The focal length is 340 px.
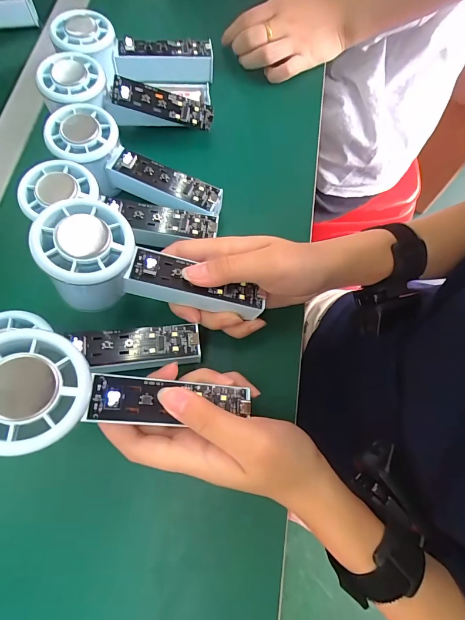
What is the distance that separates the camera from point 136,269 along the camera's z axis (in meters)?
0.223

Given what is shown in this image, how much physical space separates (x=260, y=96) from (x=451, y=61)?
0.254m

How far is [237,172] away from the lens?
1.531 ft

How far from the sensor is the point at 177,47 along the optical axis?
34.0cm

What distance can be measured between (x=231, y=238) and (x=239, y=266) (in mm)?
32

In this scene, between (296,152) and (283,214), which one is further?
(283,214)

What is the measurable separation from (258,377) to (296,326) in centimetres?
5.4

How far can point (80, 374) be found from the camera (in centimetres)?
17.1

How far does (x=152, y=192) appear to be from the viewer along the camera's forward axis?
29.1 cm

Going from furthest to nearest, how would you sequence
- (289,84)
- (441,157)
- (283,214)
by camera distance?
(441,157)
(283,214)
(289,84)

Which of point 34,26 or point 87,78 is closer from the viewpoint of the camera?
point 87,78

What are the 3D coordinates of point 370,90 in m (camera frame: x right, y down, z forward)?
(0.171, -0.274, 0.419)

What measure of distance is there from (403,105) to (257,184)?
20.9cm

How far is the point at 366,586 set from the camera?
0.206 metres

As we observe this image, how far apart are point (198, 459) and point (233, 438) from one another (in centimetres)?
2.6

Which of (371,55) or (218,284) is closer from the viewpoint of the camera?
(218,284)

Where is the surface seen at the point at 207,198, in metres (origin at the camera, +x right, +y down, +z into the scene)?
(-0.021, -0.095, 0.287)

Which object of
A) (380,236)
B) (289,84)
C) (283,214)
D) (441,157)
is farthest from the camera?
(441,157)

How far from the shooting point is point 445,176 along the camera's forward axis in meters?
1.124

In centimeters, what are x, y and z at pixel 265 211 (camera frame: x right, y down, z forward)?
(5.1, -15.4, 52.4)

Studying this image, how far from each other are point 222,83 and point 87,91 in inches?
5.83

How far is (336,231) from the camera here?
0.681m

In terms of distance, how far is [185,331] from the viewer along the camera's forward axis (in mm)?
249
